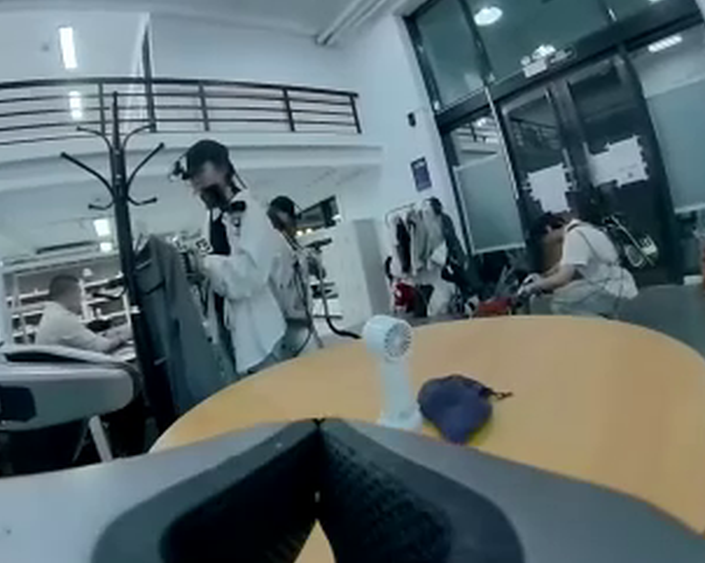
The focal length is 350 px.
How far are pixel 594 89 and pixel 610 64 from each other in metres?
0.278

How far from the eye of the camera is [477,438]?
43.5 centimetres

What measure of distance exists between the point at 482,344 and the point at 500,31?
3.834 metres

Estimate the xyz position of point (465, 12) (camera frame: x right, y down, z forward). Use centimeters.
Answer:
(133.0, -299.1, 326.0)

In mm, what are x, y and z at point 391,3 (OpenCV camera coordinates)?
(524, -3399, 3590)

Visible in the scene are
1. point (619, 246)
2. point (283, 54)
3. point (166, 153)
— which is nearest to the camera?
point (619, 246)

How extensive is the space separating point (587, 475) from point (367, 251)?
13.727 ft

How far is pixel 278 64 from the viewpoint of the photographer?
3885 millimetres

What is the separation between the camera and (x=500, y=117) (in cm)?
341.2

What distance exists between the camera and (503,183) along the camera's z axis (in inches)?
142.42

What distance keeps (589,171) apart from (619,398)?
332.8 cm

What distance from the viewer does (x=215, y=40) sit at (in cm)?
347.3

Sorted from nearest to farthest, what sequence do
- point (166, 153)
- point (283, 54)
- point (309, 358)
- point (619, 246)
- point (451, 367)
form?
point (451, 367), point (309, 358), point (619, 246), point (166, 153), point (283, 54)

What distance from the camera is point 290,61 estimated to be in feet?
13.067

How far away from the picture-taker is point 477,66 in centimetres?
342.2

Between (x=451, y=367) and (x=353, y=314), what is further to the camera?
(x=353, y=314)

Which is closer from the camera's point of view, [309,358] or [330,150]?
[309,358]

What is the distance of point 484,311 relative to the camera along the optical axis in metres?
2.325

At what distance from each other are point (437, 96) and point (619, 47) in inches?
83.14

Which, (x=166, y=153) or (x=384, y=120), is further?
(x=384, y=120)

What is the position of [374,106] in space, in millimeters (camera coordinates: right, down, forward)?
(313, -2288, 4289)

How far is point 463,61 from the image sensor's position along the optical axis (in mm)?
3535

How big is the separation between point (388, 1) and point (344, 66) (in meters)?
1.099
